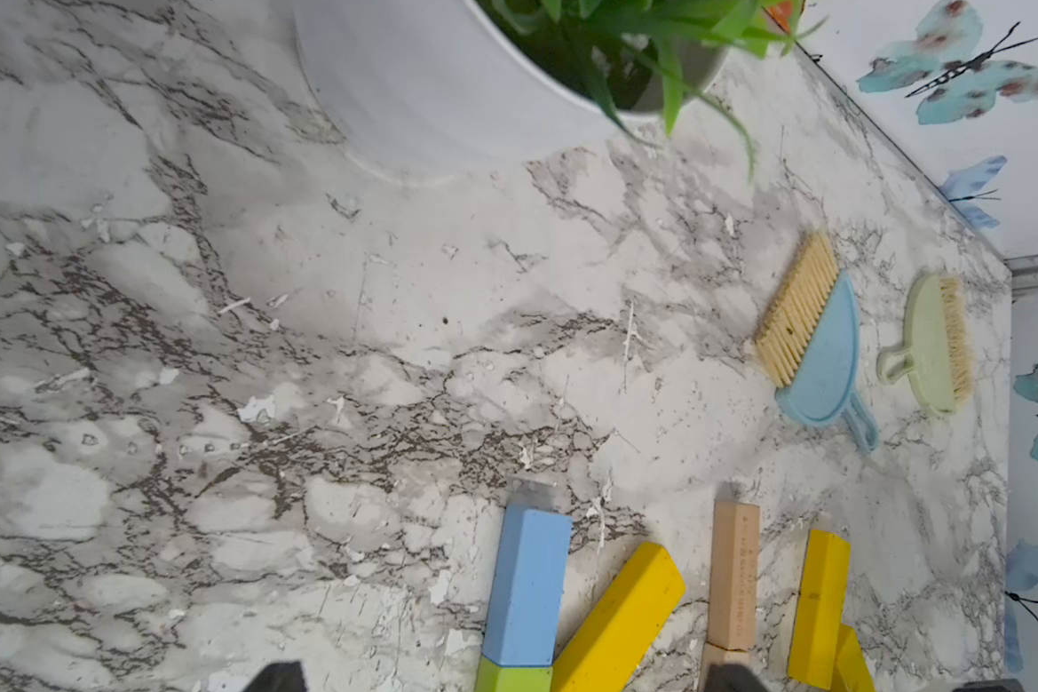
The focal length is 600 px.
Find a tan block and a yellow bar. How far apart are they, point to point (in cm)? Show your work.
Tan block: at (732, 621), depth ≈ 34.0 cm
Yellow bar: at (595, 665), depth ≈ 27.7 cm
Difference in the image plane ≈ 8.8 cm
Depth difference = 34.0 - 27.7 = 6.3 cm
Distance = √(difference in the image plane² + depth difference²) = √(8.8² + 6.3²) = 10.8 cm
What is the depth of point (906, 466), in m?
0.508
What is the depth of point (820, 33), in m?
0.459
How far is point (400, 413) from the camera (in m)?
0.244
